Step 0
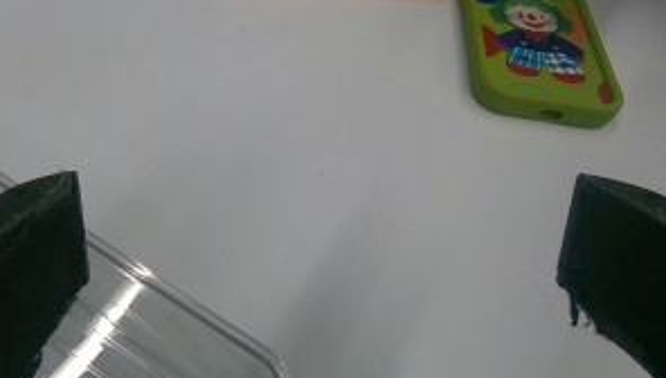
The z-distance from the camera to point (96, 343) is 169 mm.
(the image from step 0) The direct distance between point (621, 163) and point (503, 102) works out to 66 mm.
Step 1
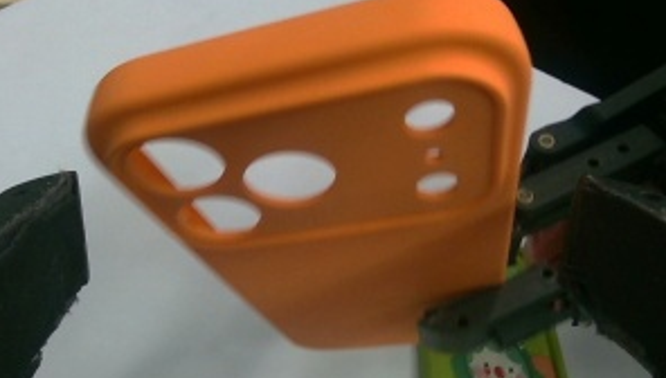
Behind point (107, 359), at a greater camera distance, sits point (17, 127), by 52 mm.
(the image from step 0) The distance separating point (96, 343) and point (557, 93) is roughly 243 mm.
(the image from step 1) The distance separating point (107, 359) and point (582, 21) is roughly 832 mm.
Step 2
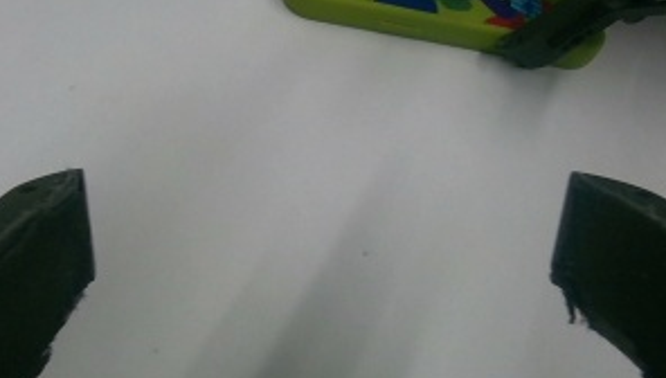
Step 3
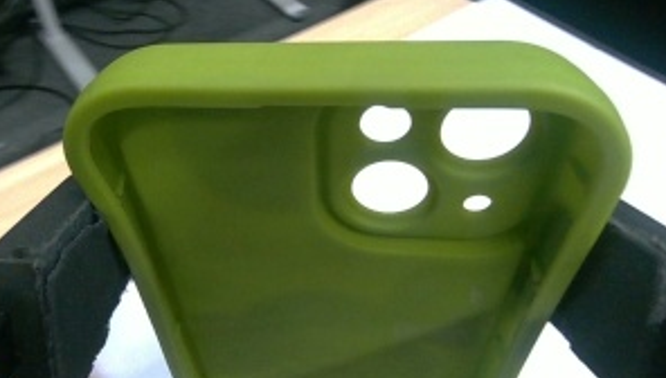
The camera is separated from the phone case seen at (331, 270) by 90 mm.
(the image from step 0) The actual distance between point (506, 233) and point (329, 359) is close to 98 mm.
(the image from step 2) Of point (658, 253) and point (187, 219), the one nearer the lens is point (658, 253).
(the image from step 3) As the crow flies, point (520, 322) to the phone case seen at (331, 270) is 33 mm.
